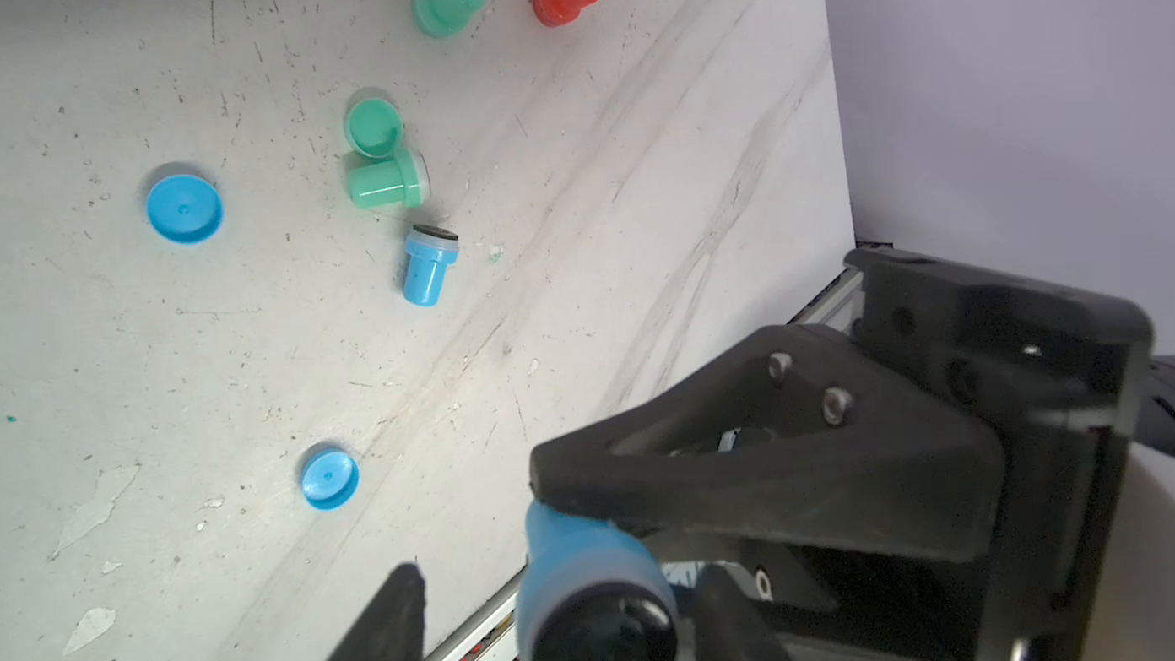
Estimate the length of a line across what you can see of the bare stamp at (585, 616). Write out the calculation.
Physical span ≈ 2.6 cm
Endpoints: (515, 608), (676, 627)
Span in pixels = √((676 - 515)² + (627 - 608)²) = 162 px
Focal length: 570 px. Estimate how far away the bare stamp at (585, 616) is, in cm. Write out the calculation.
Depth = focal length · physical span / span in pixels = 570 · 2.6 / 162 = 9.1 cm
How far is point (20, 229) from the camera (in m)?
0.207
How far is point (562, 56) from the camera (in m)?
0.348
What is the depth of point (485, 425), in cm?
33.6
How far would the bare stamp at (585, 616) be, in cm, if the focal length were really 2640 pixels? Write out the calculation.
Depth = focal length · physical span / span in pixels = 2640 · 2.6 / 162 = 42.4 cm
